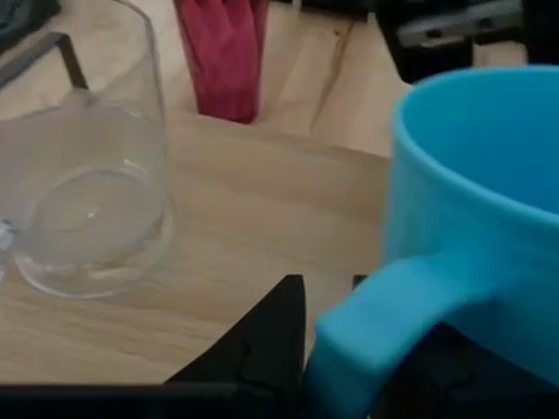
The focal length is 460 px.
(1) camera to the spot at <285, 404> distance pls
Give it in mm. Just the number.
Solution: 66
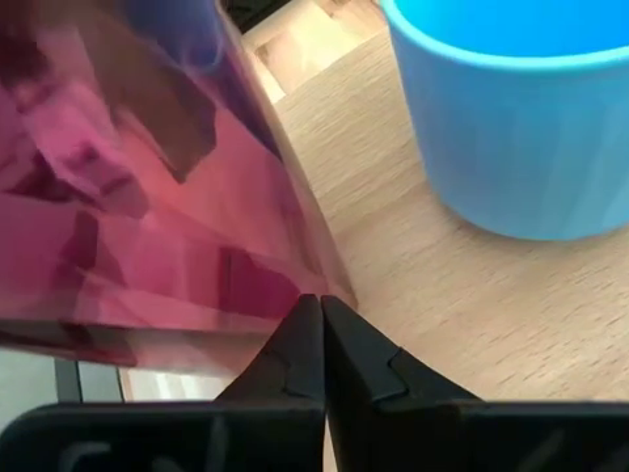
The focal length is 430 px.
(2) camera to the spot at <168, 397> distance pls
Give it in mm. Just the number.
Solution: 166
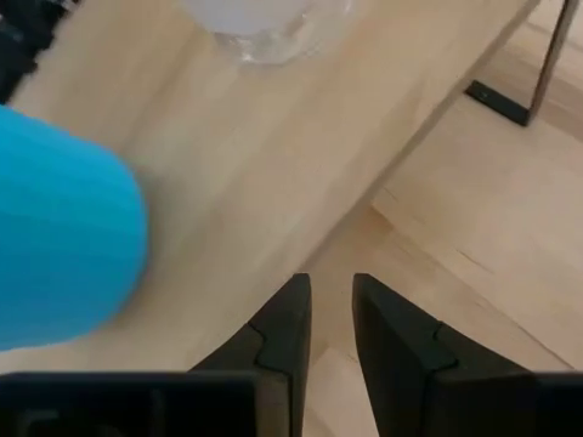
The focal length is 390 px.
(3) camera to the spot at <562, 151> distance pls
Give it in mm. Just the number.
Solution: 238
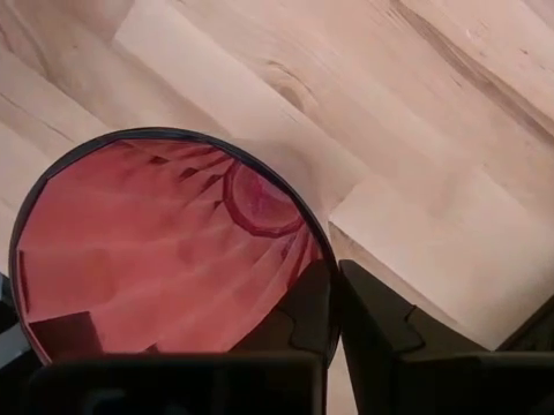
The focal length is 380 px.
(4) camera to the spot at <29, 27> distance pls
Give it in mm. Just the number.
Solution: 262
